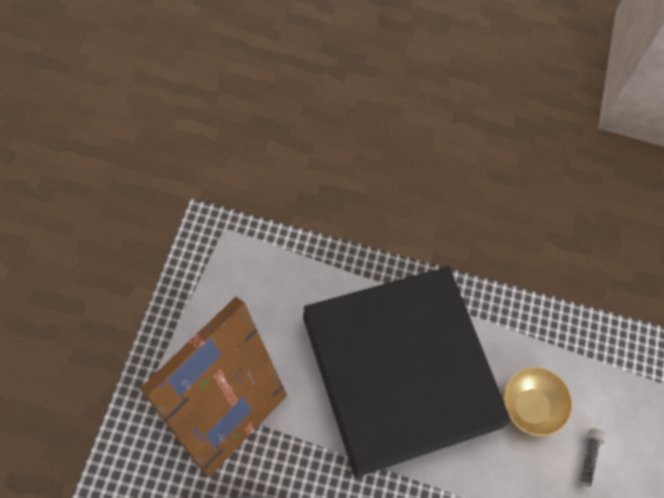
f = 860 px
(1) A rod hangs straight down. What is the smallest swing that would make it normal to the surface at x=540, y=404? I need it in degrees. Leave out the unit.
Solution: 0
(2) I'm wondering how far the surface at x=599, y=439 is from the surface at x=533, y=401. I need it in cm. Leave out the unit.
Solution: 9.9
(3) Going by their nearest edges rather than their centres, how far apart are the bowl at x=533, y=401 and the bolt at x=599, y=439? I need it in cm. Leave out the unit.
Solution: 3.5
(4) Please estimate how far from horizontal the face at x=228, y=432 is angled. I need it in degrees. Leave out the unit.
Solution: 72
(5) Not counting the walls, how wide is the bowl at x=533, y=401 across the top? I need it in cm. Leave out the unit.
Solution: 9.0
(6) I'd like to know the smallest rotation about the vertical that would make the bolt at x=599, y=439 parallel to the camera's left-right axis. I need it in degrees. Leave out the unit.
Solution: 70
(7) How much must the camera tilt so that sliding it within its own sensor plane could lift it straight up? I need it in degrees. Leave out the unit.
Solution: 65
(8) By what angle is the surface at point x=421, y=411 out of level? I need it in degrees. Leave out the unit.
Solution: 0
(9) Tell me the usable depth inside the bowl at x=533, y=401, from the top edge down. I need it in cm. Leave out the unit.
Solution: 2.7
